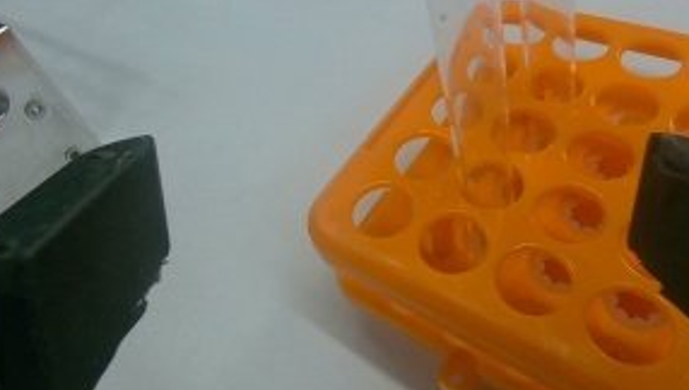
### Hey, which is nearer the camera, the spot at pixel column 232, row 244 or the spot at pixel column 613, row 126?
spot at pixel column 613, row 126

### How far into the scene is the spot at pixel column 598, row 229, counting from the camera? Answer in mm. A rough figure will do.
134

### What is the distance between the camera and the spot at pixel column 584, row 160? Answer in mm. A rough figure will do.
149

